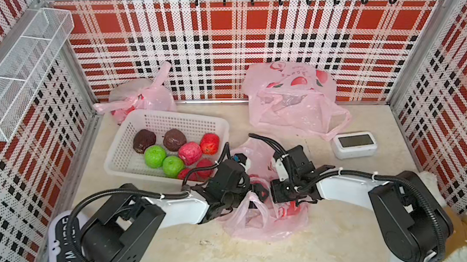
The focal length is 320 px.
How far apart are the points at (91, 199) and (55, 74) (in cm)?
72.0
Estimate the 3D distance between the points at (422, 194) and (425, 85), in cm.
70.3
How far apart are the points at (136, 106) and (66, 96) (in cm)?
24.9
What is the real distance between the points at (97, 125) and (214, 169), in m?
0.65
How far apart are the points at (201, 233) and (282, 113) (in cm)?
53.5
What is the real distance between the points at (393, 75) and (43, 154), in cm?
123.0
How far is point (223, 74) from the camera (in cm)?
120.2
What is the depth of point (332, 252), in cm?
87.5
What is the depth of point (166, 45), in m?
1.09
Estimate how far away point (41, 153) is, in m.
0.95
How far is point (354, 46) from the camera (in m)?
1.10
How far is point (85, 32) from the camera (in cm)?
103.2
